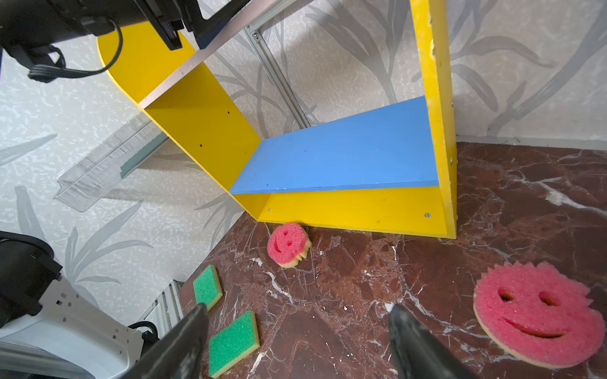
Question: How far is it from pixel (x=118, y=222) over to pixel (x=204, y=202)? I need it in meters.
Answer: They're about 0.236 m apart.

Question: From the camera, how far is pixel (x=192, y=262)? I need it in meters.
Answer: It's 0.761 m away.

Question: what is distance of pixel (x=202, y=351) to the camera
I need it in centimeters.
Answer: I'd say 8.9 cm.

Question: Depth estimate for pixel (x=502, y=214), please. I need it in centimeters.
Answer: Around 34.8 cm.

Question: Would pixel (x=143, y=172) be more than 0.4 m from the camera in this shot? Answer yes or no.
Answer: Yes.

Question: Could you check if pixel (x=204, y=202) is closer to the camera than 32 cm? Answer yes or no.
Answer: No.

